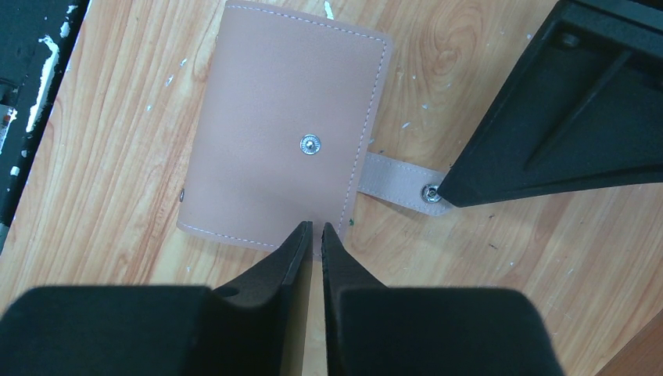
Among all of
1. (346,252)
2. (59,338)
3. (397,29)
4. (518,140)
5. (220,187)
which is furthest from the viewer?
(397,29)

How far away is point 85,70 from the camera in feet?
0.51

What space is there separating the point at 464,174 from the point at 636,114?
57mm

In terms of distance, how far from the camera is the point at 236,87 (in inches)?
5.66

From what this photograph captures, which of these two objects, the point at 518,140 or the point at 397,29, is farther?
the point at 397,29

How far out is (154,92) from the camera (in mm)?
161

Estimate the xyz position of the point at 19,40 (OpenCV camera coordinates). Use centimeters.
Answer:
(-14.0, -6.6, 15.1)

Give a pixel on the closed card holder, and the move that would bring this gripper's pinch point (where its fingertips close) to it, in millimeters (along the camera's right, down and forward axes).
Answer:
(281,141), offset (-14, -39, -3)

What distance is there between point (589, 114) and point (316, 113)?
0.10 metres

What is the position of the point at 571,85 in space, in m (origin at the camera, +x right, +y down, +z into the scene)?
(0.082, -0.034, 0.112)

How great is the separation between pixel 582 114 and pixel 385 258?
0.11 metres

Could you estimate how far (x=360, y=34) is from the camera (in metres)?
0.14

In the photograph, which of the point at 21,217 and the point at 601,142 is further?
the point at 21,217

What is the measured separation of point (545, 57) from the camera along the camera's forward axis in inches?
4.43

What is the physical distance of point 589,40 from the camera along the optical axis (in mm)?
102

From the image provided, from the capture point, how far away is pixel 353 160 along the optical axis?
147mm

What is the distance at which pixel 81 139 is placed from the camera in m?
0.16
